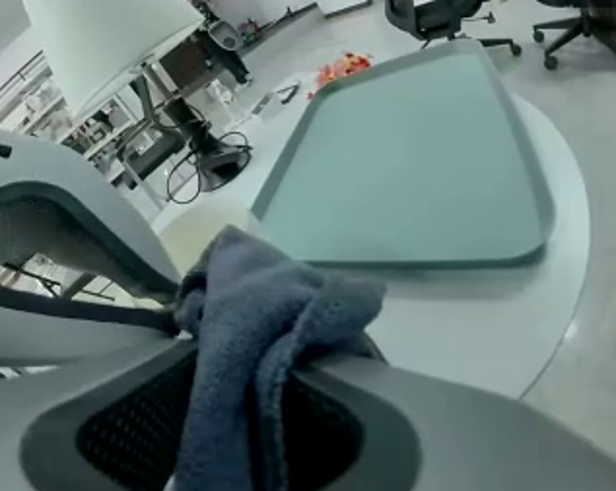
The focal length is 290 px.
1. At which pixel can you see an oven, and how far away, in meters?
not in frame
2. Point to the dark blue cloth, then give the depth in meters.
251,344, 0.090 metres
